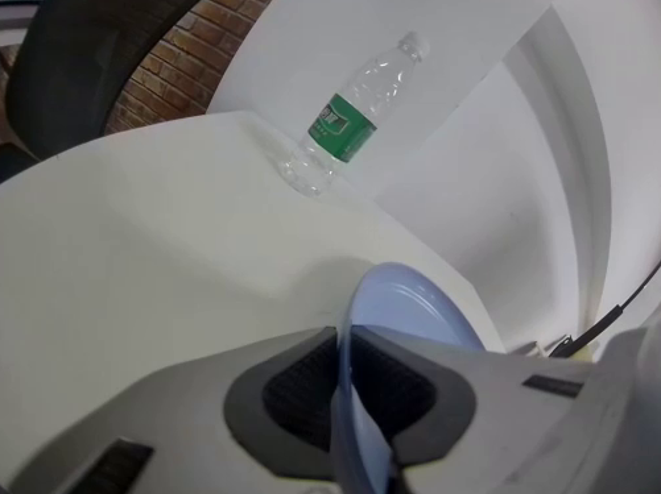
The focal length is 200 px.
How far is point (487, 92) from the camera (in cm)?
36.2
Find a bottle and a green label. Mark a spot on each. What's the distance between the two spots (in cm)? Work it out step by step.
Bottle: at (366, 102), depth ≈ 18.5 cm
Green label: at (339, 129), depth ≈ 19.4 cm
Offset in the image plane ≈ 4.1 cm
Depth offset = 19.4 - 18.5 = 0.9 cm
Straight-line distance = √(offset in the image plane² + depth offset²) = √(4.1² + 0.9²) = 4.2 cm
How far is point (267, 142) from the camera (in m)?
0.290
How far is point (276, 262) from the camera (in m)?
0.150
